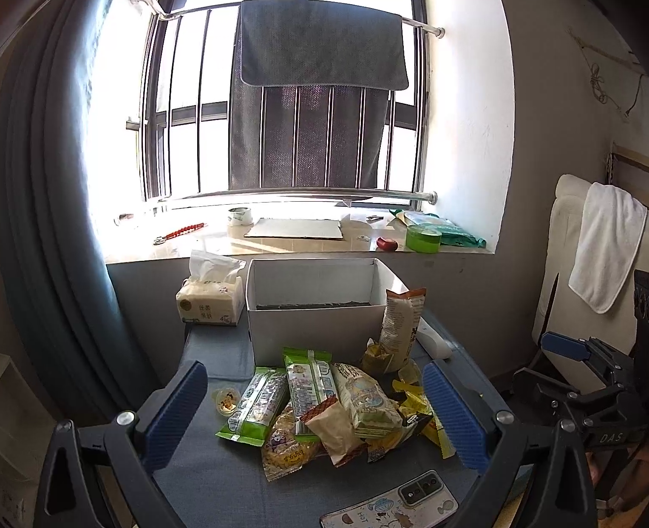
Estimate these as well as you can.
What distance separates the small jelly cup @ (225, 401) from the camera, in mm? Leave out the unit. 322
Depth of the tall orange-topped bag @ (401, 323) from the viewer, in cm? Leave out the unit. 36.9
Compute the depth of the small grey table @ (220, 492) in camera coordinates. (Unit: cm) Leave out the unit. 20.7
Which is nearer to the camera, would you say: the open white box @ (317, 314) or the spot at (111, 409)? open white box @ (317, 314)
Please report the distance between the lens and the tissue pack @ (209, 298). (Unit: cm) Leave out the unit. 50.1
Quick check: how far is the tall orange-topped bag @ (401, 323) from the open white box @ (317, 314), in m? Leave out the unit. 0.130
